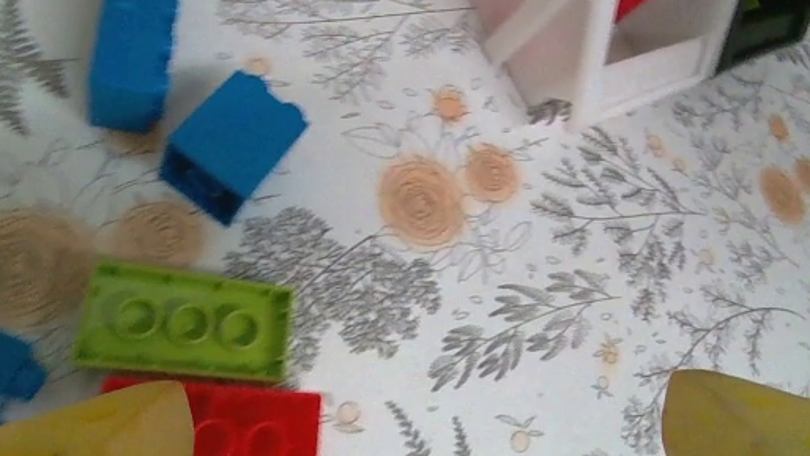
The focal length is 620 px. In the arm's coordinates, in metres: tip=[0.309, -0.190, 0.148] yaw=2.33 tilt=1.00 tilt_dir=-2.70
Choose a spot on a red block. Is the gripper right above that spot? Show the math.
Red block: at (257, 434)
Spot straight below the gripper: (261, 451)
Gap right in the image: about -0.001 m
Gap up in the image: about 0.005 m
Image right, in the arm's axes = (cos(yaw), sin(yaw)) = (cos(2.33), sin(2.33)) = (-0.688, 0.725)
Image up, in the arm's axes = (-sin(yaw), cos(yaw)) = (-0.725, -0.688)
Move = gap right * image right + gap up * image up = -0.001 * (-0.688, 0.725) + 0.005 * (-0.725, -0.688) = (-0.003, -0.004) m
Target = tip + move = (0.309, -0.190) + (-0.003, -0.004) = (0.306, -0.194) m
Length of the move = sqrt((-0.003)^2 + (-0.004)^2) = 0.005 m
Lined up (within 0.02 m)? 0.005 < 0.02, so yes
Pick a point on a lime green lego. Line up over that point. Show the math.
Lime green lego: at (152, 319)
Spot straight below the gripper: (261, 451)
Gap right in the image: about -0.036 m
Gap up in the image: about 0.039 m
Image right, in the arm's axes = (cos(yaw), sin(yaw)) = (cos(2.33), sin(2.33)) = (-0.688, 0.725)
Image up, in the arm's axes = (-sin(yaw), cos(yaw)) = (-0.725, -0.688)
Move = gap right * image right + gap up * image up = -0.036 * (-0.688, 0.725) + 0.039 * (-0.725, -0.688) = (-0.004, -0.053) m
Target = tip + move = (0.309, -0.190) + (-0.004, -0.053) = (0.305, -0.243) m
Length of the move = sqrt((-0.004)^2 + (-0.053)^2) = 0.053 m
Lined up to begin with (within 0.02 m)? 0.053 >= 0.02, so no
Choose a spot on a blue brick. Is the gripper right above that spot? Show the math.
Blue brick: at (226, 149)
Spot straight below the gripper: (261, 451)
Gap right in the image: about -0.024 m
Gap up in the image: about 0.091 m
Image right, in the arm's axes = (cos(yaw), sin(yaw)) = (cos(2.33), sin(2.33)) = (-0.688, 0.725)
Image up, in the arm's axes = (-sin(yaw), cos(yaw)) = (-0.725, -0.688)
Move = gap right * image right + gap up * image up = -0.024 * (-0.688, 0.725) + 0.091 * (-0.725, -0.688) = (-0.049, -0.080) m
Target = tip + move = (0.309, -0.190) + (-0.049, -0.080) = (0.260, -0.270) m
Length of the move = sqrt((-0.049)^2 + (-0.080)^2) = 0.094 m
Lined up (within 0.02 m)? 0.094 >= 0.02, so no
